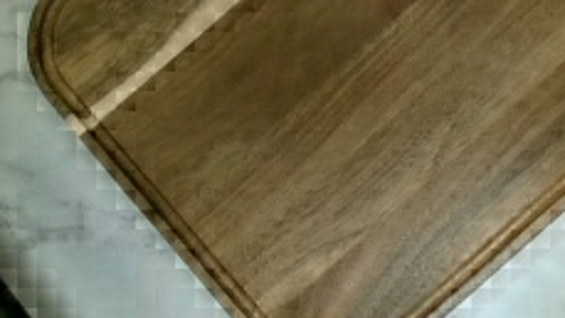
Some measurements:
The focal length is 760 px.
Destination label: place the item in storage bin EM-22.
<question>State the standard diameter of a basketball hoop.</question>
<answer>A standard basketball hoop is 18 inches, or about 46 cm, in diameter.</answer>
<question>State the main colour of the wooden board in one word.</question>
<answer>Brown</answer>
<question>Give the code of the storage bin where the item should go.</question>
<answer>Bin EM-22</answer>
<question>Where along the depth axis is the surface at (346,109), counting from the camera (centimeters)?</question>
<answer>45.1 cm</answer>
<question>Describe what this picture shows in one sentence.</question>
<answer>A brown wooden board with a groove along its edge and a lighter stripe near one end lies on a pale, veined surface.</answer>
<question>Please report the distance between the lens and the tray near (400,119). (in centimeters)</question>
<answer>44.6 cm</answer>
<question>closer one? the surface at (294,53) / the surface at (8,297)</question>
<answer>the surface at (8,297)</answer>
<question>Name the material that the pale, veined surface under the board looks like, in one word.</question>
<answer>Marble</answer>
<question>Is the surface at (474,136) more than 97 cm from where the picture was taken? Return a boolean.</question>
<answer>false</answer>
